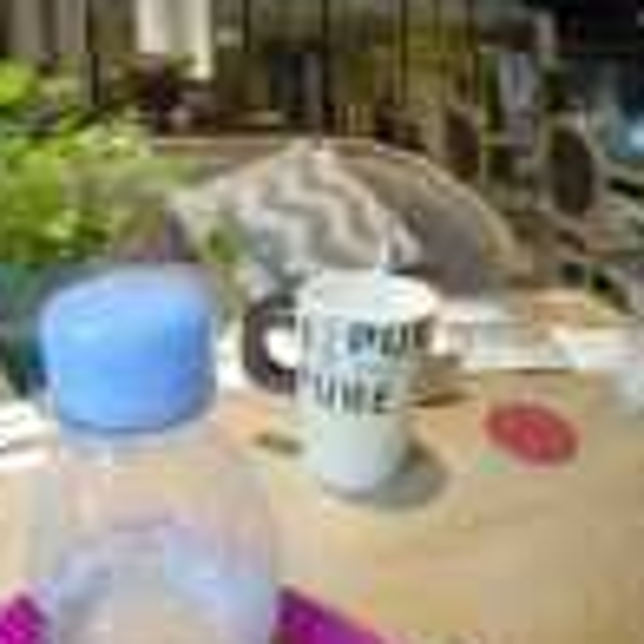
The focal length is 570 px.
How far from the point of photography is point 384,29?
19.300 feet

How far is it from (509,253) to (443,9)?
233.39 inches

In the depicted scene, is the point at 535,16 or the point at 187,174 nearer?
the point at 187,174

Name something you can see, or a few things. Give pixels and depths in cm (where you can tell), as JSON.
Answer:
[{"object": "white mug", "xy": [364, 377], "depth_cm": 34.7}, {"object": "leafy potted plant", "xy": [23, 200], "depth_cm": 42.6}, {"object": "clear water bottle", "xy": [154, 555]}]

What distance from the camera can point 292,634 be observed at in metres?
0.111

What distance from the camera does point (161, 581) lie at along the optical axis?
0.087 metres

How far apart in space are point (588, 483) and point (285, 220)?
104.2 centimetres

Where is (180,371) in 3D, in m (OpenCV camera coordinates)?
(-0.021, 0.007, 0.085)

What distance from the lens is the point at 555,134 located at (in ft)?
8.128

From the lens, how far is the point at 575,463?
43.1 cm

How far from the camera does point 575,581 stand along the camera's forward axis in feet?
1.021

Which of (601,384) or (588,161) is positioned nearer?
(601,384)

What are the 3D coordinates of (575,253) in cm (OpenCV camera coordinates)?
(124.8, -34.1, 256.4)

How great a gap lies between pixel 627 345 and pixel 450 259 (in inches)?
36.06

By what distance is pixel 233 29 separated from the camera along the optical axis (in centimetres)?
550.4

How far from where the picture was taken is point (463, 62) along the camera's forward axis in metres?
6.209

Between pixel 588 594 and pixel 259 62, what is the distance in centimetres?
619.2

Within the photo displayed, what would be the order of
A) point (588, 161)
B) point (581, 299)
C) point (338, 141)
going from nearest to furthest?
point (581, 299) < point (338, 141) < point (588, 161)
